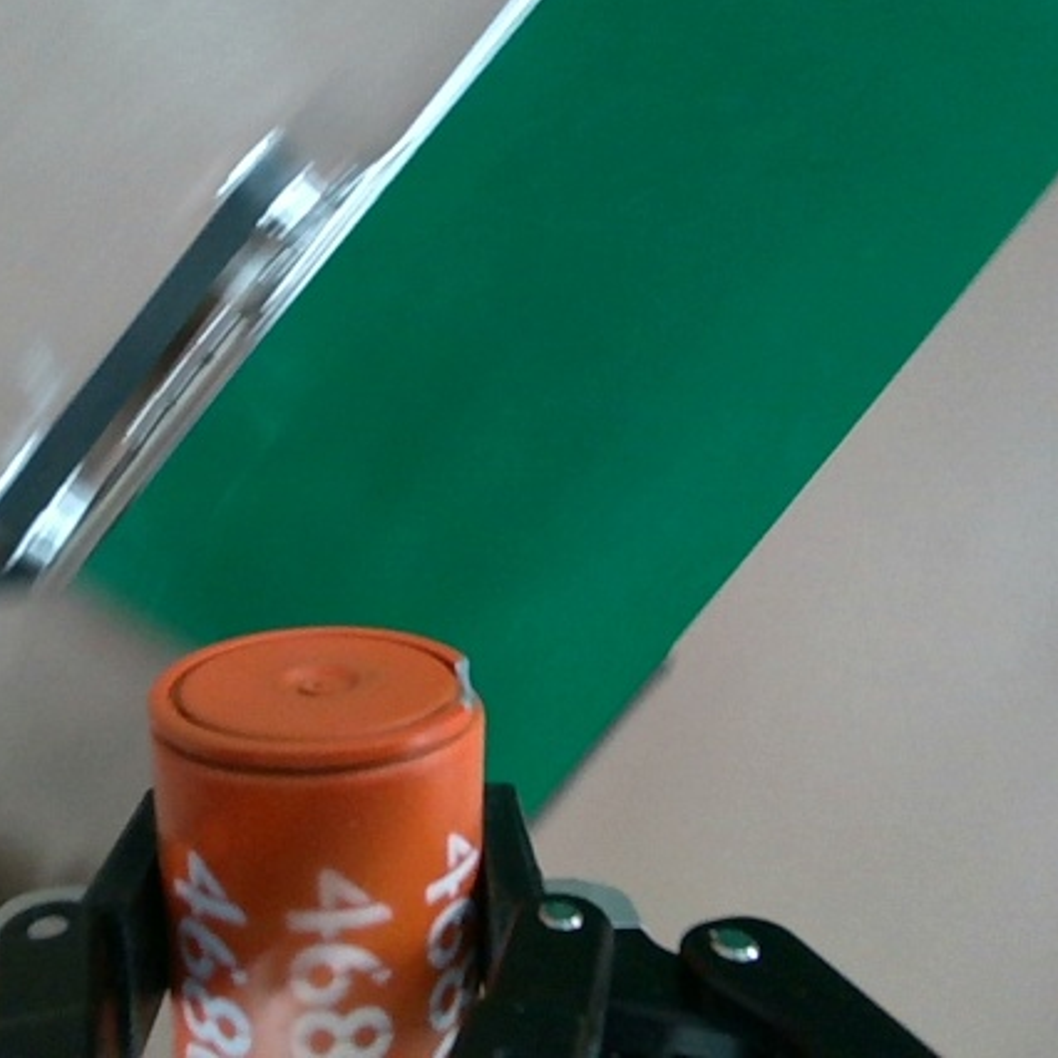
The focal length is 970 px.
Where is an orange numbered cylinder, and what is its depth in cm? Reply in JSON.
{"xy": [316, 748], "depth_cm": 11.1}
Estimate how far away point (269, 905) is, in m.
0.114
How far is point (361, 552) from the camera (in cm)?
25.4
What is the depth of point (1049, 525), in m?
0.397
